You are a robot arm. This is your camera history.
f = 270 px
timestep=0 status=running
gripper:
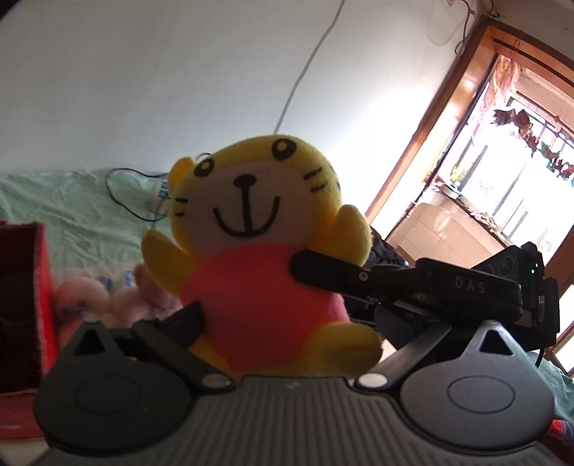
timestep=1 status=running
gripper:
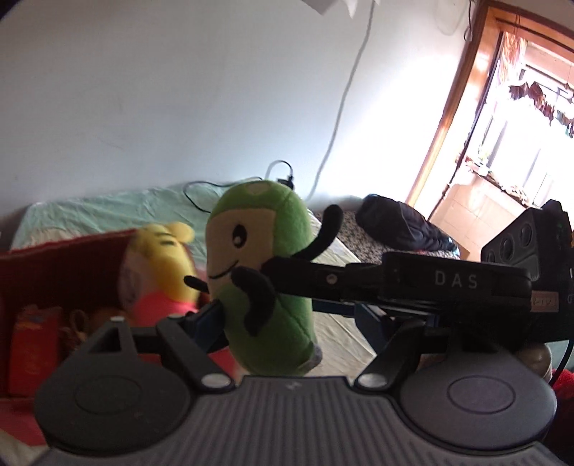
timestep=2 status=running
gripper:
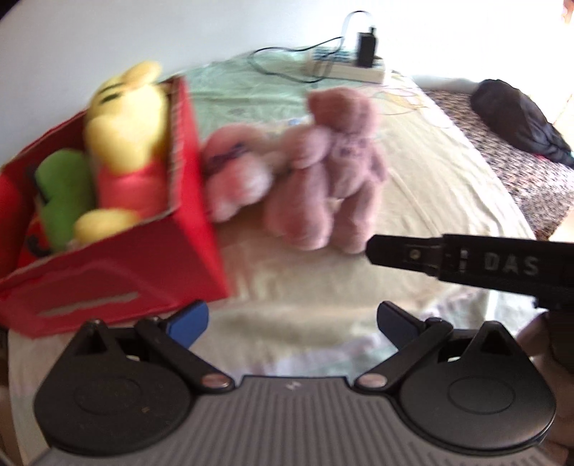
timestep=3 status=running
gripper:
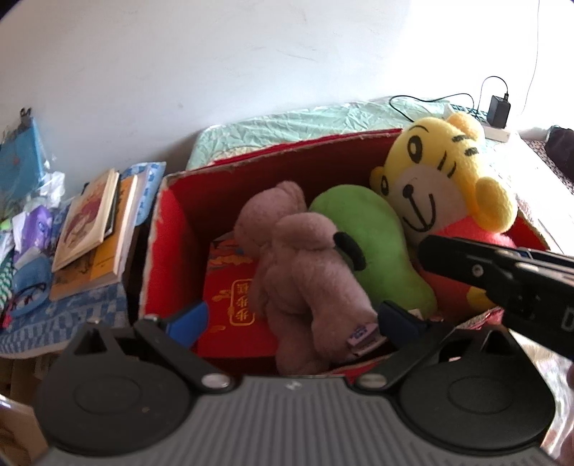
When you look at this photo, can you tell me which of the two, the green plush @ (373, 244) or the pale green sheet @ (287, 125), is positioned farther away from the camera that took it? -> pale green sheet
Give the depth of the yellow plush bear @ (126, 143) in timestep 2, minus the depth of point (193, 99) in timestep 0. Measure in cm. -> -42
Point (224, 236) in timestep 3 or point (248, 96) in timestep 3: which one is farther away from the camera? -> point (248, 96) in timestep 3
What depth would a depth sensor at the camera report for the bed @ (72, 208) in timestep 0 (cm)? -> 36
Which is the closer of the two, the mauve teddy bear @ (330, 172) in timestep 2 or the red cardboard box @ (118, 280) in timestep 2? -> red cardboard box
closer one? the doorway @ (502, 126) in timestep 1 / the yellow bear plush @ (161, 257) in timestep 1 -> yellow bear plush
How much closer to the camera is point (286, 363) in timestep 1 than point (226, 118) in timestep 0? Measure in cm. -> 54
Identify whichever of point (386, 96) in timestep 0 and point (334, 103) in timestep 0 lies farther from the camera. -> point (386, 96) in timestep 0
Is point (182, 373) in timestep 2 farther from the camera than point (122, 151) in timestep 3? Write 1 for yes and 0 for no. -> 0
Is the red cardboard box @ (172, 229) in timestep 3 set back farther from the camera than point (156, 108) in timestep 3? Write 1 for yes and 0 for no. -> 0
